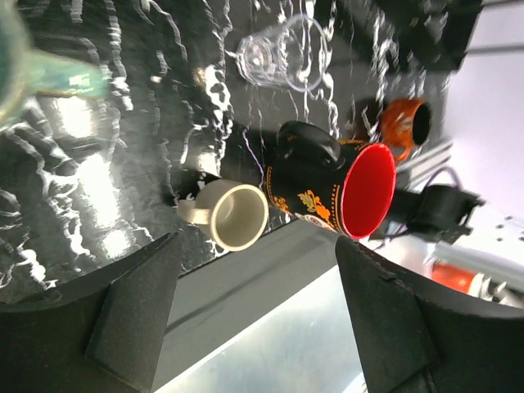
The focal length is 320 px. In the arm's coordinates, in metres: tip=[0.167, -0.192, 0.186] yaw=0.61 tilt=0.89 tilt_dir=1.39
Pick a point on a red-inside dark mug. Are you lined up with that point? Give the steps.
Red-inside dark mug: pixel (333, 184)
Where the gripper would land, going straight down: (124, 176)
Offset right in the image ≈ 0.161 m
Offset up in the image ≈ -0.012 m
Image right, in the arm's axes = (cos(yaw), sin(yaw)) = (cos(0.61), sin(0.61)) = (0.820, 0.573)
Image up, in the arm's axes = (-sin(yaw), cos(yaw)) = (-0.573, 0.820)
Move = offset right × image right + offset up × image up = 0.161 × (0.820, 0.573) + (-0.012) × (-0.573, 0.820) = (0.139, 0.082) m
New position = tip + move = (0.167, -0.192) + (0.139, 0.082) = (0.306, -0.110) m
Length of the move = √(0.139² + 0.082²) = 0.161 m
Lined up (within 0.02 m)? 0.161 ≥ 0.02, so no
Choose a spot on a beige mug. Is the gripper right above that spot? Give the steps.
Beige mug: pixel (230, 210)
Where the gripper would land, going straight down: (124, 176)
Offset right in the image ≈ 0.108 m
Offset up in the image ≈ -0.052 m
Image right, in the arm's axes = (cos(yaw), sin(yaw)) = (cos(0.61), sin(0.61)) = (0.820, 0.573)
Image up, in the arm's axes = (-sin(yaw), cos(yaw)) = (-0.573, 0.820)
Move = offset right × image right + offset up × image up = 0.108 × (0.820, 0.573) + (-0.052) × (-0.573, 0.820) = (0.118, 0.019) m
New position = tip + move = (0.167, -0.192) + (0.118, 0.019) = (0.285, -0.173) m
Length of the move = √(0.118² + 0.019²) = 0.120 m
Lined up (within 0.02 m)? 0.120 ≥ 0.02, so no
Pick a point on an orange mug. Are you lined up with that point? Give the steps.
Orange mug: pixel (406, 118)
Where the gripper would land, going straight down: (124, 176)
Offset right in the image ≈ 0.399 m
Offset up in the image ≈ 0.047 m
Image right, in the arm's axes = (cos(yaw), sin(yaw)) = (cos(0.61), sin(0.61)) = (0.820, 0.573)
Image up, in the arm's axes = (-sin(yaw), cos(yaw)) = (-0.573, 0.820)
Move = offset right × image right + offset up × image up = 0.399 × (0.820, 0.573) + 0.047 × (-0.573, 0.820) = (0.300, 0.267) m
New position = tip + move = (0.167, -0.192) + (0.300, 0.267) = (0.467, 0.075) m
Length of the move = √(0.300² + 0.267²) = 0.402 m
Lined up (within 0.02 m)? 0.402 ≥ 0.02, so no
